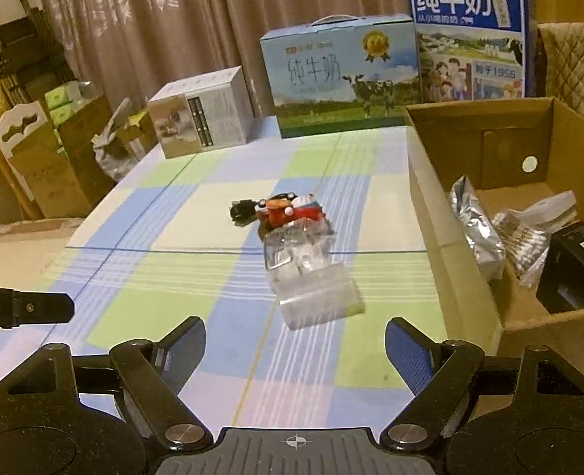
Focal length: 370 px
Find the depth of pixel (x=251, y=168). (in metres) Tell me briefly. The camera is separated from pixel (x=251, y=168) by 0.64 m.
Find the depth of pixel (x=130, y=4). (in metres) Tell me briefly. The camera is separated from pixel (x=130, y=4) by 1.41 m.
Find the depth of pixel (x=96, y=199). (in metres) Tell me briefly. The camera is separated from pixel (x=96, y=199) by 1.26 m.
